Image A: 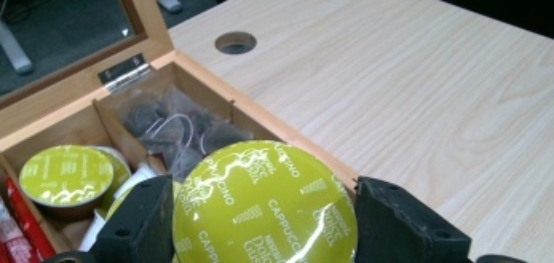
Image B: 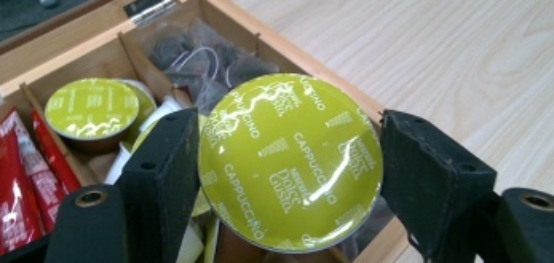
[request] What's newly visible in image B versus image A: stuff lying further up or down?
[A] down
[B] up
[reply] A
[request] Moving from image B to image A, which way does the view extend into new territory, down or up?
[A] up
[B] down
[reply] A
